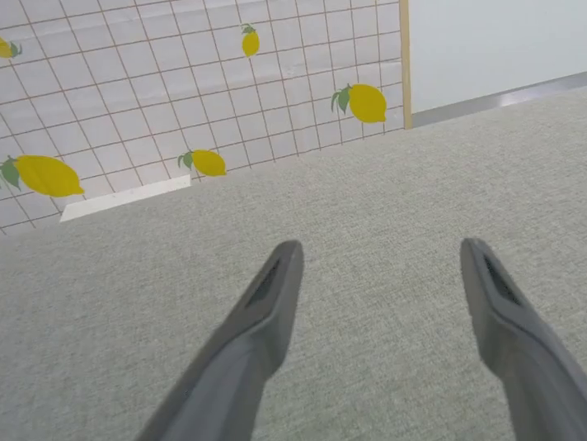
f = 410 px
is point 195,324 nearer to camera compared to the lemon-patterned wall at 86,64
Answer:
Yep.
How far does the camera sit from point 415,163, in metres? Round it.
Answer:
The range from the camera to point 415,163 is 0.26 m.
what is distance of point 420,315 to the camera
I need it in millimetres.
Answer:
Point 420,315 appears at a camera distance of 155 mm.
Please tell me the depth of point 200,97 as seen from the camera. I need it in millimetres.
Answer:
Point 200,97 sits 747 mm from the camera.
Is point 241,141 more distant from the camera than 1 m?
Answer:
Nope.
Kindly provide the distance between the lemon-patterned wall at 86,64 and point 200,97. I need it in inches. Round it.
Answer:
A string stretched from the lemon-patterned wall at 86,64 to point 200,97 would measure 7 in.
